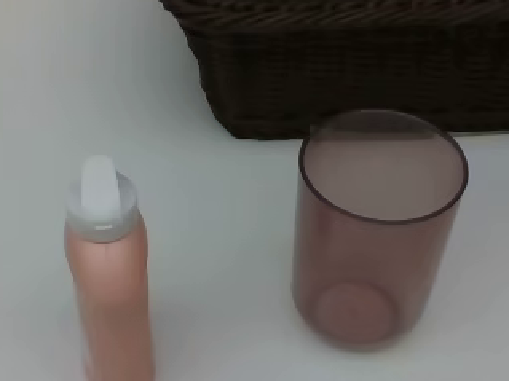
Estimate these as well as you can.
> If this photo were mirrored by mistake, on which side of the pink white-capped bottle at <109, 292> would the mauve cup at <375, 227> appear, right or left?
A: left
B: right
A
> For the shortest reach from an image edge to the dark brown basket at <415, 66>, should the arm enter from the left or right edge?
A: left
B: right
B
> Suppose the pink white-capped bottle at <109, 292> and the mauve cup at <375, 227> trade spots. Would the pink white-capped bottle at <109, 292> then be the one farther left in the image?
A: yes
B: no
B
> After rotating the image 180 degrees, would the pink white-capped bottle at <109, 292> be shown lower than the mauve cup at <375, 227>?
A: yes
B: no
B
